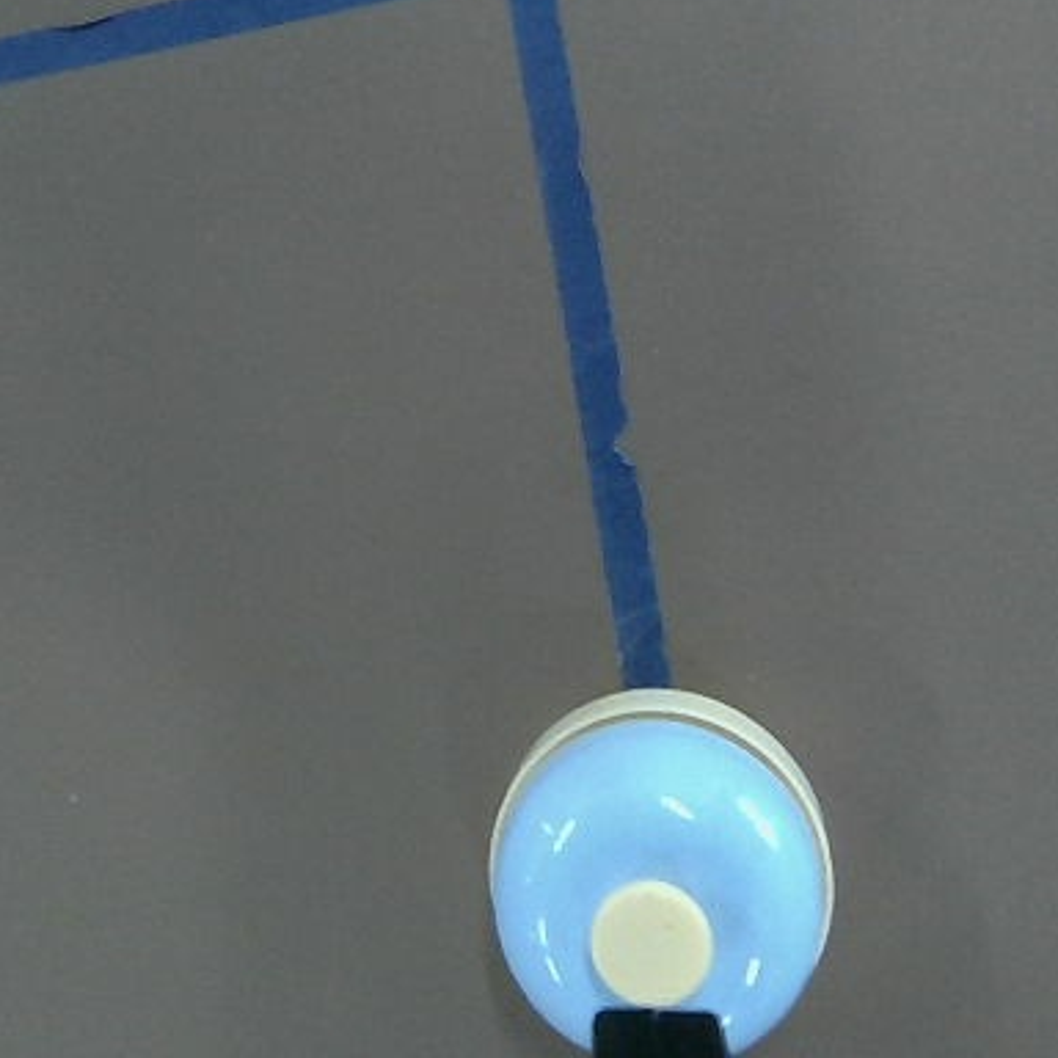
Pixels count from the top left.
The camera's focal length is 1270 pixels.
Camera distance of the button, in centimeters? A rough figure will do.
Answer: 20cm.
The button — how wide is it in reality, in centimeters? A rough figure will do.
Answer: 2cm.
